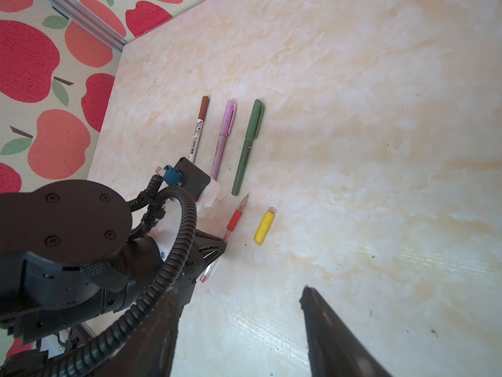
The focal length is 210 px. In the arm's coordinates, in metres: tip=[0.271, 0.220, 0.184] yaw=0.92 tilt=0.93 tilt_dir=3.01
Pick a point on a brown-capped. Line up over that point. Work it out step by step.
Brown-capped: pixel (200, 130)
Where the gripper would land: (324, 269)
Error right in the image ≈ -0.191 m
Error up in the image ≈ 0.216 m
Image right, in the arm's axes = (cos(yaw), sin(yaw)) = (cos(0.92), sin(0.92)) = (0.606, 0.796)
Image up, in the arm's axes = (-sin(yaw), cos(yaw)) = (-0.796, 0.606)
Move = error right × image right + error up × image up = -0.191 × (0.606, 0.796) + 0.216 × (-0.796, 0.606) = (-0.288, -0.021) m
New position = tip + move = (0.271, 0.220) + (-0.288, -0.021) = (-0.017, 0.199) m
Distance to move = √((-0.288)² + (-0.021)²) = 0.289 m
Already lined up (within 0.02 m)? 0.289 ≥ 0.02, so no
